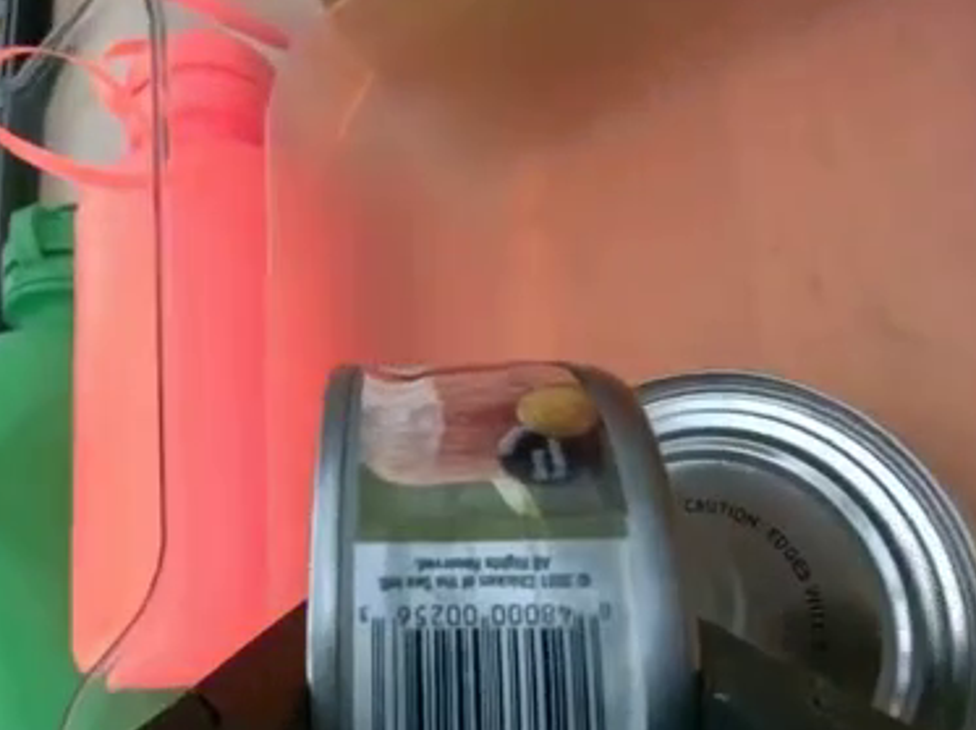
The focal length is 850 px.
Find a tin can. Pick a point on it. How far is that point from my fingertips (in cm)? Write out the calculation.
Where the fingertips would meet: pixel (472, 609), depth ≈ 11.0 cm
Tin can: pixel (501, 639), depth ≈ 7.4 cm
Ahead = object depth − fingertip depth = 7.4 − 11.0 = -3.6 cm
Right of the fingertips ≈ -0.1 cm
Down from the fingertips ≈ -0.4 cm
Distance = √(ahead² + right² + down²) = √((-3.6)² + (-0.1)² + (-0.4)²) = 3.6 cm
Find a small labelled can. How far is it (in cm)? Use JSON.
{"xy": [854, 574], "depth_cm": 12.0}
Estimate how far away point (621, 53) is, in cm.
18.7
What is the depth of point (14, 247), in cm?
27.6
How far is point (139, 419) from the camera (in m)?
0.184
